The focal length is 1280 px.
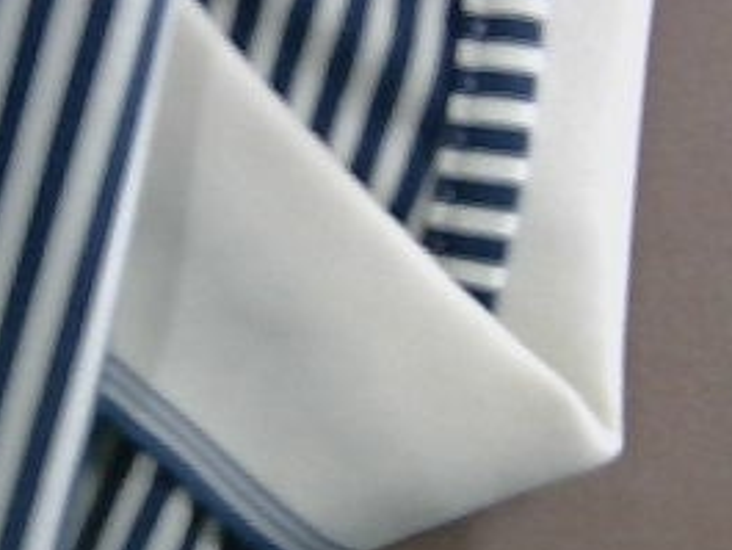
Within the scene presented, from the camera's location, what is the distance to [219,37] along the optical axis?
14.7 centimetres

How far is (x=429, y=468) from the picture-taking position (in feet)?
0.50

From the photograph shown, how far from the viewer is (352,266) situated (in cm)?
15.0

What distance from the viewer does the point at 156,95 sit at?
0.471 feet

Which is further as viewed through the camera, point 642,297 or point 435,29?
point 642,297

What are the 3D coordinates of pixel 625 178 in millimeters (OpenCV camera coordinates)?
(33, -12, 169)

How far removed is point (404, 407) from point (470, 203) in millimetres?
27

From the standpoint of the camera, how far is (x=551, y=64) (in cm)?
16.2

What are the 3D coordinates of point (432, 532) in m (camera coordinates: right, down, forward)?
(0.008, 0.033, 0.167)

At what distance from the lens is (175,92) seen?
5.70 inches

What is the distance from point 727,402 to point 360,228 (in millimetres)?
67

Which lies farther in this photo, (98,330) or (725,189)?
(725,189)

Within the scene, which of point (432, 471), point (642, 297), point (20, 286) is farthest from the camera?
point (642, 297)

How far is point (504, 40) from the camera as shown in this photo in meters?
0.16

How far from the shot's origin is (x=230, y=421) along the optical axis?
0.480 feet

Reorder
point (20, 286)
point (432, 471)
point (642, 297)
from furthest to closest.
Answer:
point (642, 297)
point (432, 471)
point (20, 286)

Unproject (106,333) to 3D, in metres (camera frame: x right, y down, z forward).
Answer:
(-0.028, 0.006, 0.137)

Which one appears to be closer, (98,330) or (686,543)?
(98,330)

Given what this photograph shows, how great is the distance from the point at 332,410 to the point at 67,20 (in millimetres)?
53

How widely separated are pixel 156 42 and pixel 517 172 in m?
0.05

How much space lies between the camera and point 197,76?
146 millimetres

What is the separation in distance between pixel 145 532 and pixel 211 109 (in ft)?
0.16

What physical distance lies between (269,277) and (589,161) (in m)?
0.04
